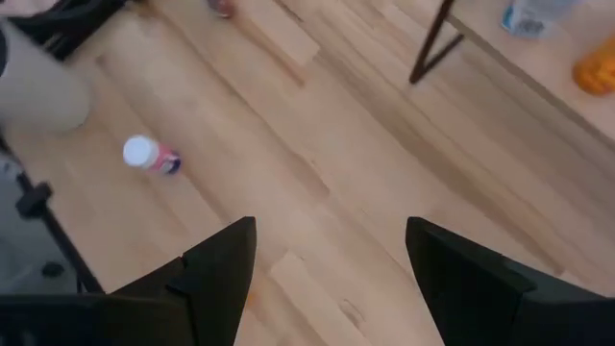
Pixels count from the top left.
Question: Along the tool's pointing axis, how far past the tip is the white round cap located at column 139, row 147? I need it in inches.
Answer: Roughly 10.8 inches.

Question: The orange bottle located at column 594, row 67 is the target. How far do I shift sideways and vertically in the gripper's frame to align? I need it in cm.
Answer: Right: 21.5 centimeters, then up: 5.0 centimeters.

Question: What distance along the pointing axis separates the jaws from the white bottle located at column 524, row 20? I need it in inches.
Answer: Roughly 7.3 inches.

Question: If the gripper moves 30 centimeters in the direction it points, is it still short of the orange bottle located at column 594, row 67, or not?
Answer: No.

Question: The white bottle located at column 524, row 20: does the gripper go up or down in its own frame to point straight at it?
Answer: Up.

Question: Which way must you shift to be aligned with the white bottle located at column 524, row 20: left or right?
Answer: Right.

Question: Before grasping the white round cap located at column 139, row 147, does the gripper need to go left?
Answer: Yes.

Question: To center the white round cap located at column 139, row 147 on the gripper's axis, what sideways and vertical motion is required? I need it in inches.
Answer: Left: 8.5 inches, then down: 1.8 inches.

